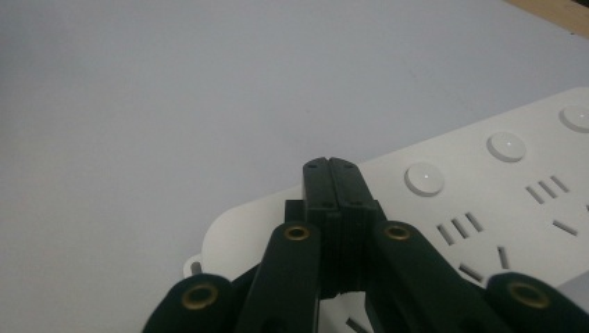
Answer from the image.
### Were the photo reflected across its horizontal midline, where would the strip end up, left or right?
right

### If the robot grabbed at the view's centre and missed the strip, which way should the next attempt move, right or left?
right

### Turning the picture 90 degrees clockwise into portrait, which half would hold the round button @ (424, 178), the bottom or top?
bottom

